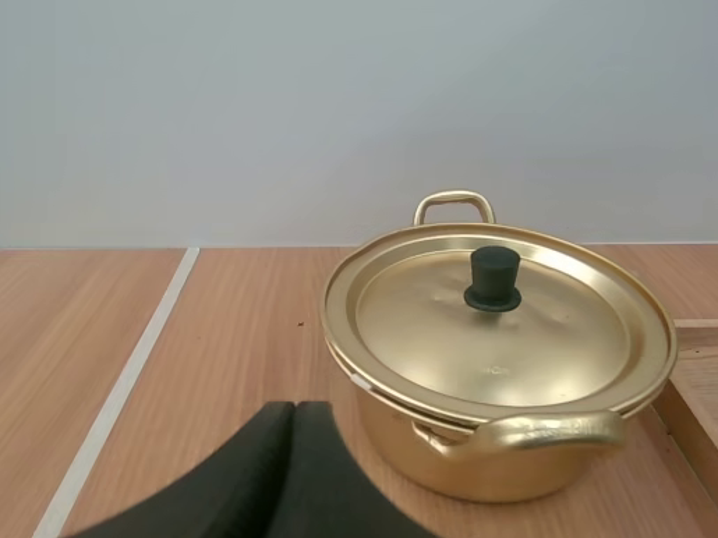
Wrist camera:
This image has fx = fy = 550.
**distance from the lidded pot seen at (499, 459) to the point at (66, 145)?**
It's about 407 millimeters.

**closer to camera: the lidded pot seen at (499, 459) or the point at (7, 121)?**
The lidded pot seen at (499, 459), I think.

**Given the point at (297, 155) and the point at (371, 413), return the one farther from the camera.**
Farther: the point at (297, 155)

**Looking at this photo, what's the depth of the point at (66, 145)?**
437 millimeters.

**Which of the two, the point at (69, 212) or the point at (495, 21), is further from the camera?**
The point at (69, 212) is deeper.

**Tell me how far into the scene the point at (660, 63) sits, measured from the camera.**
Close to 400 millimeters.

